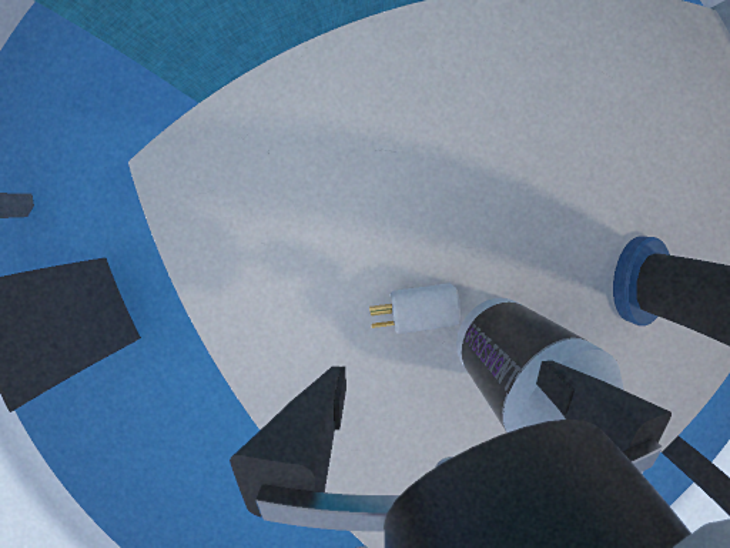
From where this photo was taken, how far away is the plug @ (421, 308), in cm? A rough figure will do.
20

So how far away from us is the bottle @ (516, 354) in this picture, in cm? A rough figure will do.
14

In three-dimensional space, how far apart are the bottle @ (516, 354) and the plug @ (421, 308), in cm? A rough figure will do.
7

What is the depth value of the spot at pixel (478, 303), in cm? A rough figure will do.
23

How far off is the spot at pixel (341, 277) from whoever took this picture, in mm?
224

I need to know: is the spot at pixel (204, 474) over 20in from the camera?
Yep.

